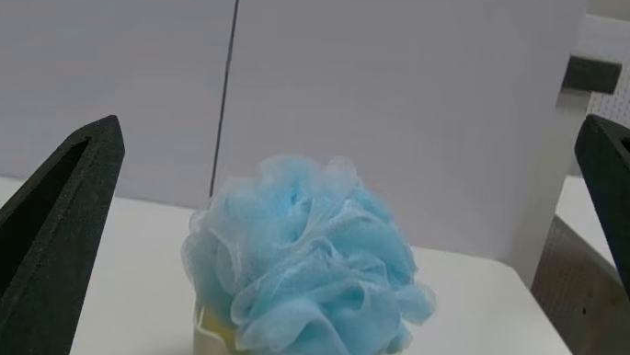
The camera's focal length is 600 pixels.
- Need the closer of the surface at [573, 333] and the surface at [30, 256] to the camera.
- The surface at [573, 333] and the surface at [30, 256] differ in depth, and the closer of them is the surface at [30, 256].
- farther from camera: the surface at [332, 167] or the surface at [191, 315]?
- Looking at the surface at [332, 167] and the surface at [191, 315], the one further back is the surface at [191, 315].
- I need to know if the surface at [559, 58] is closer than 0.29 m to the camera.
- no
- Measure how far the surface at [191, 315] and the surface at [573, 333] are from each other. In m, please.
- As the crow flies, the surface at [191, 315] to the surface at [573, 333] is 0.830 m.
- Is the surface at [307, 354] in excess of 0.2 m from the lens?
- yes
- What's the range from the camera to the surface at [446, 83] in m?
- The surface at [446, 83] has a depth from the camera of 0.728 m.
